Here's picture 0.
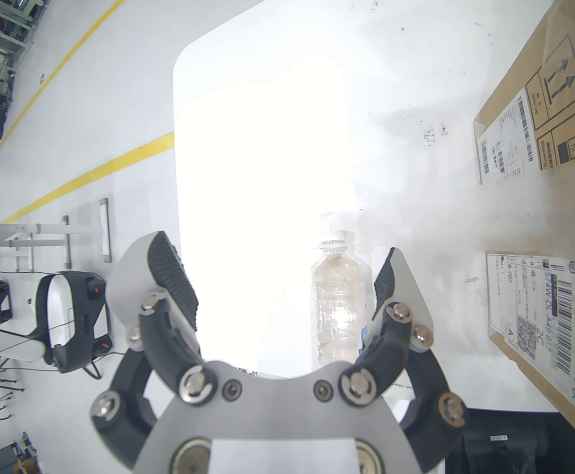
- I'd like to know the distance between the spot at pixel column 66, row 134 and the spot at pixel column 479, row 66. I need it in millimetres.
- approximately 2842 mm
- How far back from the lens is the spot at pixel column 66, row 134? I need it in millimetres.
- approximately 1837 mm
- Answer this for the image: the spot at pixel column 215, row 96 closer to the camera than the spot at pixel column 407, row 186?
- no
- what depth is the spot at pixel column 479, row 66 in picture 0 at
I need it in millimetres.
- approximately 209 mm
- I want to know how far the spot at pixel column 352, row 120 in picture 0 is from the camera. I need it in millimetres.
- approximately 268 mm
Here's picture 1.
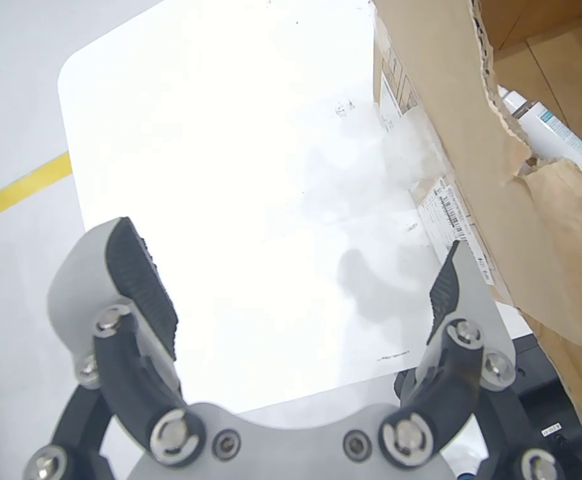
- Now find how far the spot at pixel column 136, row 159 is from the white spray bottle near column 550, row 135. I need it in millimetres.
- approximately 496 mm
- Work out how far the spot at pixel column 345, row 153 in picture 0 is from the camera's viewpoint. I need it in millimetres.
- approximately 274 mm
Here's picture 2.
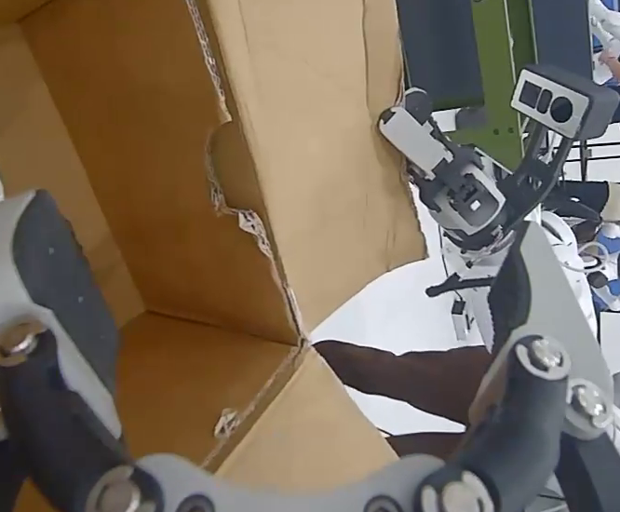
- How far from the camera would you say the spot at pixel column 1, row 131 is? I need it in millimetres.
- approximately 259 mm
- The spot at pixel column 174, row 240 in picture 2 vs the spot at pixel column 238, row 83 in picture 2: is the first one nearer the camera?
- no
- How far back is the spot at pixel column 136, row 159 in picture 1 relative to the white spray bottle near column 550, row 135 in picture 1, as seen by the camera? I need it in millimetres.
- approximately 159 mm
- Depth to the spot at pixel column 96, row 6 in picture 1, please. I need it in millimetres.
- approximately 1226 mm
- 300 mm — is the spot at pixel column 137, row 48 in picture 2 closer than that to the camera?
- yes
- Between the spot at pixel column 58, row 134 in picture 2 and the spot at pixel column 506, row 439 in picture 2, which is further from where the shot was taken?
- the spot at pixel column 58, row 134 in picture 2
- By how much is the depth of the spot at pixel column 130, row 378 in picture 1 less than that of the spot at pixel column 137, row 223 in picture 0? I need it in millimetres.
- 1311 mm
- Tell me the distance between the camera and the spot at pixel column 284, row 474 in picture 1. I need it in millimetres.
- approximately 58 mm
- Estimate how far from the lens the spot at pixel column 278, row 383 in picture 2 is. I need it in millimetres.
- approximately 253 mm
